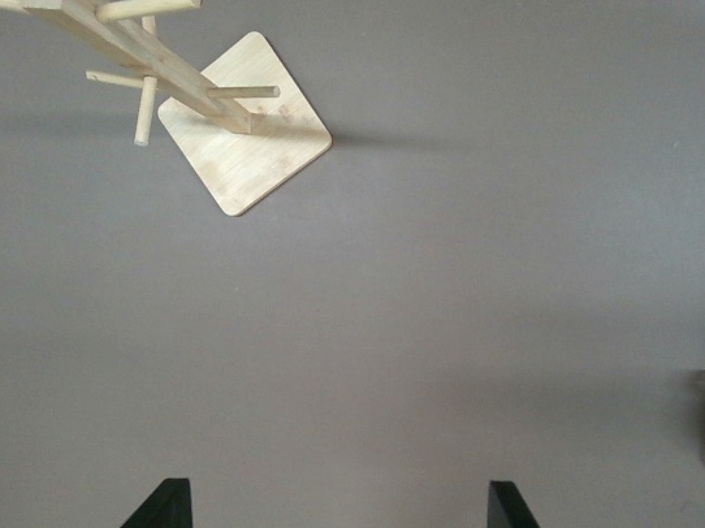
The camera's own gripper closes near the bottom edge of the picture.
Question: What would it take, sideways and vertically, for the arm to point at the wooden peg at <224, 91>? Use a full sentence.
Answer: Pointing the fingers straight at the wooden peg at <224, 91> calls for a shift of 125mm to the left and 243mm up.

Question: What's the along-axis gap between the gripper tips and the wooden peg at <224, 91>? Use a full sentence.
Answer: The gripper's remaining advance to be level with the wooden peg at <224, 91> is 320mm.

